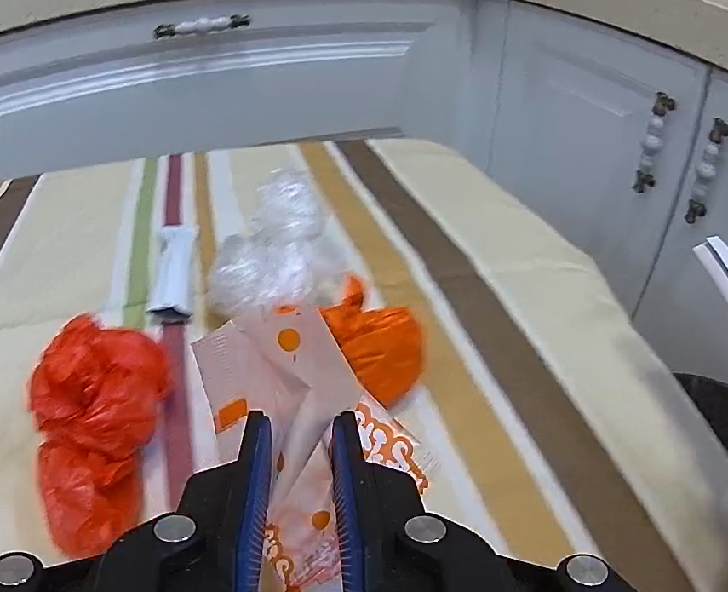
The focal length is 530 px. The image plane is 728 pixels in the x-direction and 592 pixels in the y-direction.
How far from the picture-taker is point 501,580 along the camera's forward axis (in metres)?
0.067

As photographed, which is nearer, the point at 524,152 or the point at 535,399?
the point at 535,399

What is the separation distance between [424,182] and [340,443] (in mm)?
298

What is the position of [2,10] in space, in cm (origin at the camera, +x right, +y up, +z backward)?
(-39.3, 32.5, -41.9)

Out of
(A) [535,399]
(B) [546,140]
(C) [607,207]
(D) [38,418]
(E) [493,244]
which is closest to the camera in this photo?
(D) [38,418]

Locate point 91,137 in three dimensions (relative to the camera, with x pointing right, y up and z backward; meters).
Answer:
(-0.335, 0.200, -0.571)

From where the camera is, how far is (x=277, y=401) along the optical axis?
0.134 meters

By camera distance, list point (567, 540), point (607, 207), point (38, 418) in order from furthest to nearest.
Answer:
point (607, 207)
point (567, 540)
point (38, 418)

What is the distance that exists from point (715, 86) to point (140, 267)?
1.786ft

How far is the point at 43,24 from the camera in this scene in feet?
1.521

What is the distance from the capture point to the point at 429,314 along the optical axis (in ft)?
0.841

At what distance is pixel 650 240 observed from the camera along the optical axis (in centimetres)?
55.4

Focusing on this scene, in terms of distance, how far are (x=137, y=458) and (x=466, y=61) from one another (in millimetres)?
758

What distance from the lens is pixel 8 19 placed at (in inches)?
16.87

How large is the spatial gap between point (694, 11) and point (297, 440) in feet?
1.739

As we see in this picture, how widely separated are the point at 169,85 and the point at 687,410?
62.6 cm

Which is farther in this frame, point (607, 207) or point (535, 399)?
point (607, 207)

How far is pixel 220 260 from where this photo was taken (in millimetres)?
236

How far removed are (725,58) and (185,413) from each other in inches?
20.70

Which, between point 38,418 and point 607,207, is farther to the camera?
point 607,207

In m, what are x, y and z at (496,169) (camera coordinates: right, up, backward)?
(0.210, 0.196, -0.789)

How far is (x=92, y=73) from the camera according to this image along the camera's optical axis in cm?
53.2

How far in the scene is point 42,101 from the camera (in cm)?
51.8
